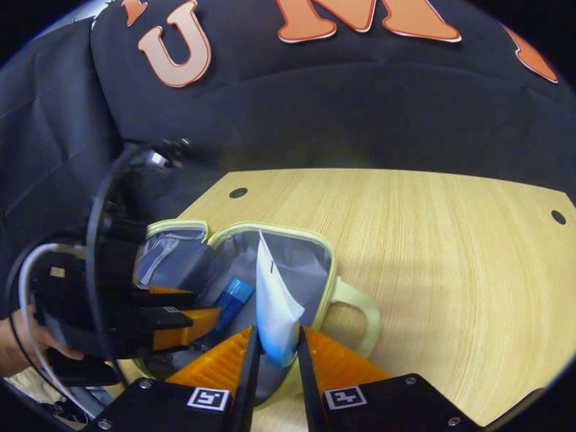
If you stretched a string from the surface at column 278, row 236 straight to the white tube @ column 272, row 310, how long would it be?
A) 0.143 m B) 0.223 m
B
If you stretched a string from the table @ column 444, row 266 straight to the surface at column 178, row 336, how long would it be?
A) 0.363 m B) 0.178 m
A
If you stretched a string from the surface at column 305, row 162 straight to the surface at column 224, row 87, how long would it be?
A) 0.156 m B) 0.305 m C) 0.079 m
B
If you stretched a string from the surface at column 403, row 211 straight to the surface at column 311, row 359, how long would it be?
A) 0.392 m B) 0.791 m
A
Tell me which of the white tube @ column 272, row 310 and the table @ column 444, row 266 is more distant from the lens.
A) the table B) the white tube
A
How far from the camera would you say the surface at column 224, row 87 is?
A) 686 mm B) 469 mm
B
